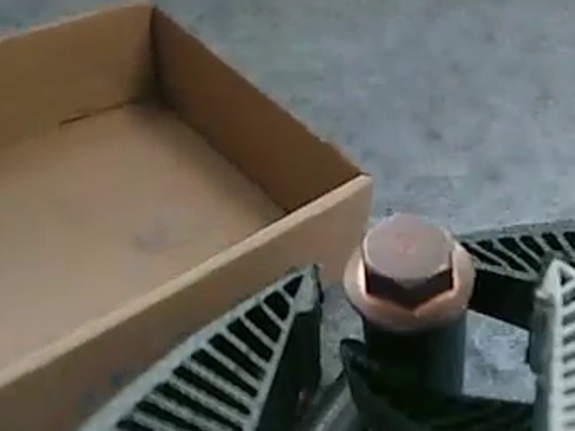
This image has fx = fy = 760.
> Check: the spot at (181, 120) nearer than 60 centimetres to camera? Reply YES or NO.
YES
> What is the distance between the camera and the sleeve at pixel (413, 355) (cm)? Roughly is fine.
12
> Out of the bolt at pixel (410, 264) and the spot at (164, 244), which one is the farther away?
spot at (164, 244)
